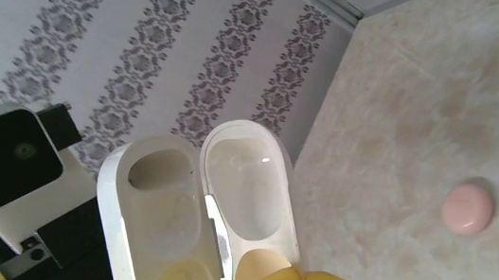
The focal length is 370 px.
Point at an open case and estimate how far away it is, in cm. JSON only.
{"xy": [204, 213], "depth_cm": 9.8}
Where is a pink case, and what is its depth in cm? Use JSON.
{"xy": [469, 207], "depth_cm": 34.2}
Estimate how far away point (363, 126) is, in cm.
59.5
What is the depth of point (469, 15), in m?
0.486
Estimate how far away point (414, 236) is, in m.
0.409
